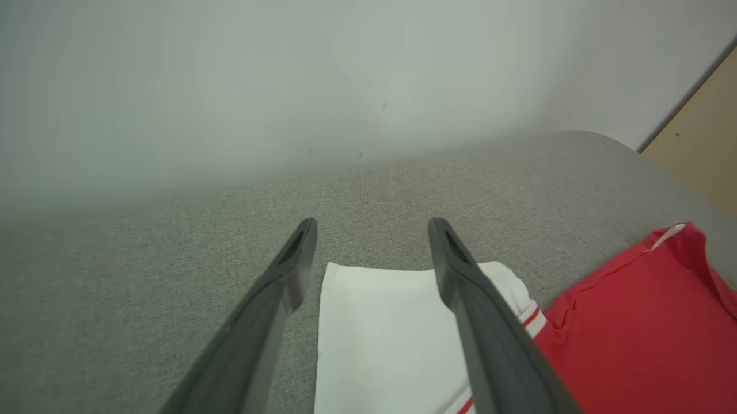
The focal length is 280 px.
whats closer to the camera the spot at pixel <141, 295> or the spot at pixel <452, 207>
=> spot at pixel <141, 295>
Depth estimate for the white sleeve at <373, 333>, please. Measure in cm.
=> 17.3
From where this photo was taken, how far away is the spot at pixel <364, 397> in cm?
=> 14.8
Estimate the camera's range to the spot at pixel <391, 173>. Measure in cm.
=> 31.3
